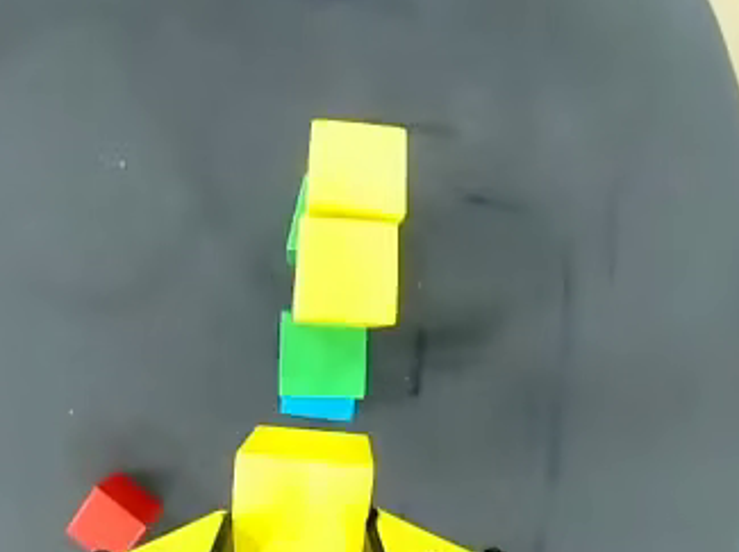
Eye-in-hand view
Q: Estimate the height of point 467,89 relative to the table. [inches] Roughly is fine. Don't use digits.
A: Zero inches.
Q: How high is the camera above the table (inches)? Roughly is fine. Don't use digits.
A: Nine inches.
